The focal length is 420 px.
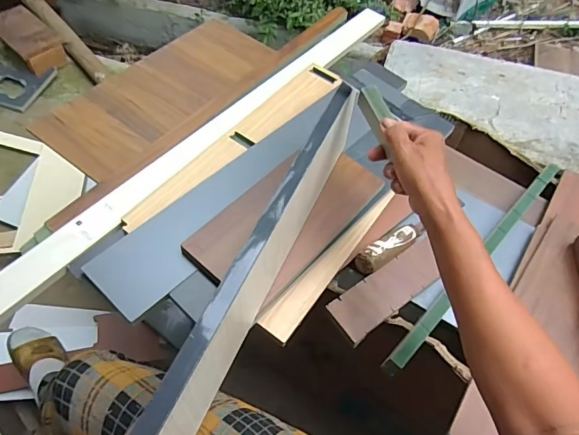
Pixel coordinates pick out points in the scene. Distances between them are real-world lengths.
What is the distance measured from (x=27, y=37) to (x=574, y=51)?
6.825 ft

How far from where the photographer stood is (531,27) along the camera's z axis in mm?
1726

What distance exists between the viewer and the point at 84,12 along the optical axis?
1815mm

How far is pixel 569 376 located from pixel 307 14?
1.518 metres

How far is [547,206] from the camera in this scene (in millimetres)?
683

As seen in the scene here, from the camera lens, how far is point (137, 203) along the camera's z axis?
22.74 inches

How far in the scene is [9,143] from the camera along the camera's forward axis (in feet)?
4.266

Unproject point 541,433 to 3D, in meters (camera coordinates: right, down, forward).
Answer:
(0.194, 0.166, 0.320)

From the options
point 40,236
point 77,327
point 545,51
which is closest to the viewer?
point 40,236

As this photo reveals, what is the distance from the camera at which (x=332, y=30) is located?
0.845 metres

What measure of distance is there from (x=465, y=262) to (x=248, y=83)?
20.77 inches

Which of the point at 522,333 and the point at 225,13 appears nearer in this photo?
the point at 522,333

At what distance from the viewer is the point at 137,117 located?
2.310 feet

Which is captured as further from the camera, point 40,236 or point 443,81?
point 443,81

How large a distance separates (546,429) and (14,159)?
1.463 meters

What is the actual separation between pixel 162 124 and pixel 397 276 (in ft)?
1.460

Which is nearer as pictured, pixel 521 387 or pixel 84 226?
pixel 521 387

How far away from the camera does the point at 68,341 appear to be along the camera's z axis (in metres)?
0.949

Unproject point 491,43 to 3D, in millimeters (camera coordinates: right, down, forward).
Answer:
(835, -719, 1716)

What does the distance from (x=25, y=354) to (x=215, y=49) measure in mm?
681

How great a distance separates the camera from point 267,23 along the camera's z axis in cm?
158.3

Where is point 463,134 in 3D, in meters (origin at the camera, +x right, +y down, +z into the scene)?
(0.335, -0.160, 0.804)

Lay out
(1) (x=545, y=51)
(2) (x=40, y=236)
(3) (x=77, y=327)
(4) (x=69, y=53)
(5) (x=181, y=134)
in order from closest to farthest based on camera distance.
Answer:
1. (2) (x=40, y=236)
2. (5) (x=181, y=134)
3. (3) (x=77, y=327)
4. (4) (x=69, y=53)
5. (1) (x=545, y=51)
